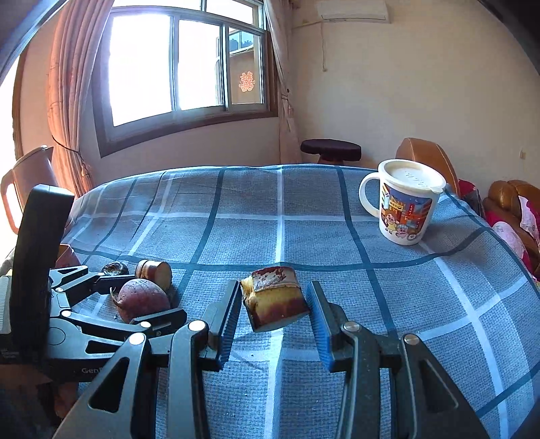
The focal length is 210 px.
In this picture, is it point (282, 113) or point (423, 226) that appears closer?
point (423, 226)

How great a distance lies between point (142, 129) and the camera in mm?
1008

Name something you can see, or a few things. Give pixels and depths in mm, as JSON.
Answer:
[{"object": "lidded cartoon mug", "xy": [403, 203], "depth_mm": 211}]

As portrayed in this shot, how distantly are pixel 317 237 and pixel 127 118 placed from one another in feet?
4.510

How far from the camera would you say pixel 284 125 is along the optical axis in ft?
6.833

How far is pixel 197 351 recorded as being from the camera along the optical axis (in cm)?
6.5

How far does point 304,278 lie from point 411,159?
1.147 m

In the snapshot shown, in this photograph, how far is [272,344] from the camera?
14.5 cm

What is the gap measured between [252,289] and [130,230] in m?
0.299

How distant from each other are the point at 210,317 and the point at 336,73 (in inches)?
98.70

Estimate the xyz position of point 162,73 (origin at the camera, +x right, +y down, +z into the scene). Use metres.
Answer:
(-0.766, -1.111, 0.966)

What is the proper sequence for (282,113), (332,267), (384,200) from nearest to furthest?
(332,267), (384,200), (282,113)

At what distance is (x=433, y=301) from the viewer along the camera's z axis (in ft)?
0.528

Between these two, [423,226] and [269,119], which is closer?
[423,226]

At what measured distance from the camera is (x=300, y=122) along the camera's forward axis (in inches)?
87.54

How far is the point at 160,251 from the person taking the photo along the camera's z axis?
0.252 m

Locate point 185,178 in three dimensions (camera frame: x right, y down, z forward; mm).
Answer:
(-160, -99, 350)

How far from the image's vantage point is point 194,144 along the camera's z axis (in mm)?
1353
